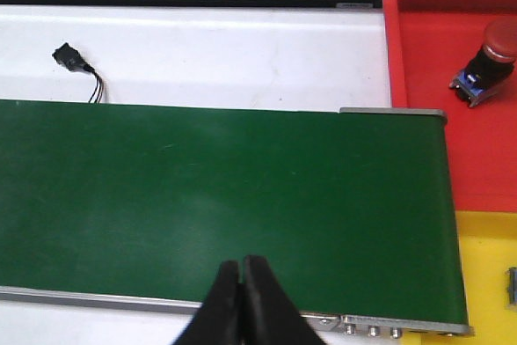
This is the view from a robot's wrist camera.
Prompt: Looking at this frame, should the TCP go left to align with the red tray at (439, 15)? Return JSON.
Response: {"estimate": false}

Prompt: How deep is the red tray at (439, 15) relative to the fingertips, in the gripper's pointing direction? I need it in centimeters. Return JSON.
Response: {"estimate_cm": 37.1}

